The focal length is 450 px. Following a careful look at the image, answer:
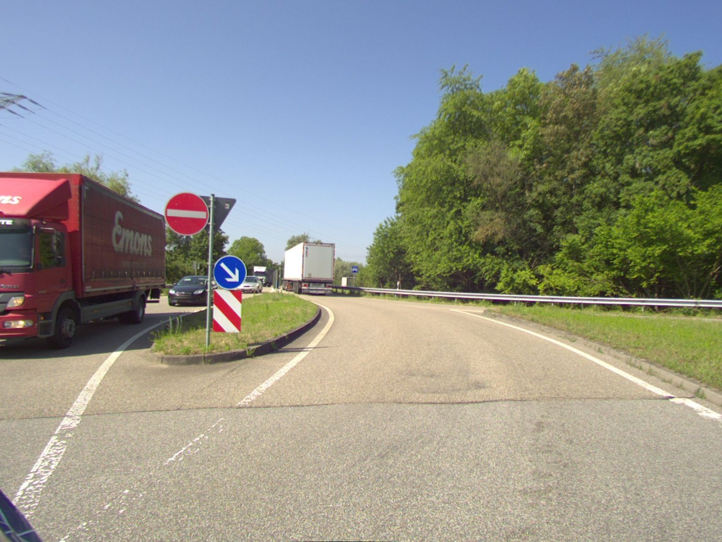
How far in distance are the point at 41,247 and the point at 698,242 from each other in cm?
2989

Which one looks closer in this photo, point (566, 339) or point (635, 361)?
point (635, 361)

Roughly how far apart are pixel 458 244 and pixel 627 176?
39.4ft

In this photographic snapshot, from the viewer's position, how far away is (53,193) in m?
8.94

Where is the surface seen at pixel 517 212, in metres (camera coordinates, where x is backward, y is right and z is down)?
(-36.18, 12.45, -4.55)

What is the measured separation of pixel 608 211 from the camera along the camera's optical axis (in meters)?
31.3

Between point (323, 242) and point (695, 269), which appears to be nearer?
point (695, 269)

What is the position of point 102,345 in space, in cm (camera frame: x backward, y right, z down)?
(-985, -576, 161)

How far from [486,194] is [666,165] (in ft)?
37.3

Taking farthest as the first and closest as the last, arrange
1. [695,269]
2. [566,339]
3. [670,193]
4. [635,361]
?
1. [670,193]
2. [695,269]
3. [566,339]
4. [635,361]

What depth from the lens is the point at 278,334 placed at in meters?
9.73

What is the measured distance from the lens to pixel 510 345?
32.7 feet

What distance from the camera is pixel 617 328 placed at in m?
12.4

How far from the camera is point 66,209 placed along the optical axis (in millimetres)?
9310

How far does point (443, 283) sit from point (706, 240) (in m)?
18.3

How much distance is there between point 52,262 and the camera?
9256 millimetres

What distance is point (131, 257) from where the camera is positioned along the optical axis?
12883 mm

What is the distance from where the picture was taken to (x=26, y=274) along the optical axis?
8.05 m

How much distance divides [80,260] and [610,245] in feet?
95.4

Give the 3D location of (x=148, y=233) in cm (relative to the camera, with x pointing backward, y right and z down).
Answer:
(-1463, -701, -121)

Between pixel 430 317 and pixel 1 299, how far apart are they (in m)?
13.0

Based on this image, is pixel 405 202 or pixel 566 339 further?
pixel 405 202

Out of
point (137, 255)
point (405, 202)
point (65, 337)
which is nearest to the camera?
point (65, 337)
